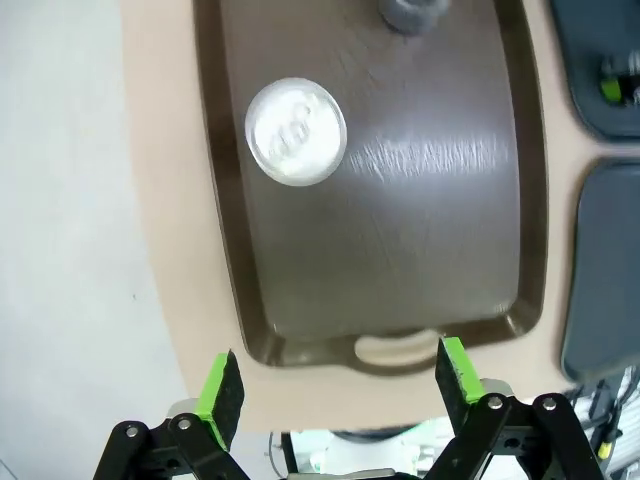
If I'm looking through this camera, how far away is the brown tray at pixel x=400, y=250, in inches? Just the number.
12.6
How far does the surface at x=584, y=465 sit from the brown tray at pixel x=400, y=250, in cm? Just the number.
26.6
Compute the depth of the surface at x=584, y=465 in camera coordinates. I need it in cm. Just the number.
5.8
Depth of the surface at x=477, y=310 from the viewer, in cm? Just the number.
33.0
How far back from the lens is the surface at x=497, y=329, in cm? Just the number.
32.4
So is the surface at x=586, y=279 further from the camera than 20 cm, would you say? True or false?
true
